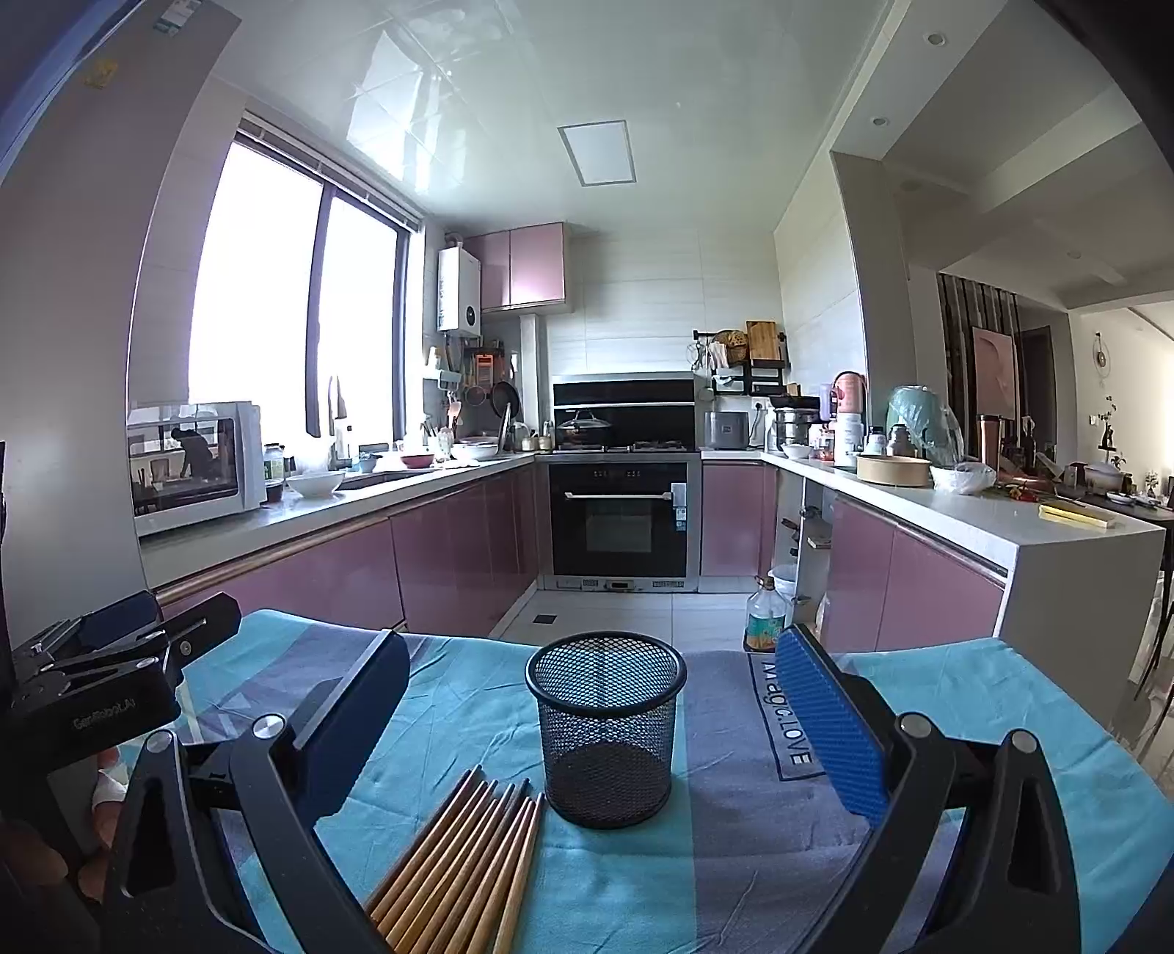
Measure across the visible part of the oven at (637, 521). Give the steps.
Actual span ≈ 85.8 cm
Endpoints: (549, 521), (699, 521)
Apparent span = 699 - 549 = 150 px
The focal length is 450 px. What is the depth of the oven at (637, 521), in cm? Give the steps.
Depth = focal length · actual span / apparent span = 450 · 85.8 / 150 = 257.4 cm
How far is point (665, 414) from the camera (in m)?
2.788
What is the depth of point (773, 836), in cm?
19.8
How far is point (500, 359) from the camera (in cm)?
292.1
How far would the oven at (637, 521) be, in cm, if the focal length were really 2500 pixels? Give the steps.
Depth = focal length · actual span / apparent span = 2500 · 85.8 / 150 = 1430.0 cm
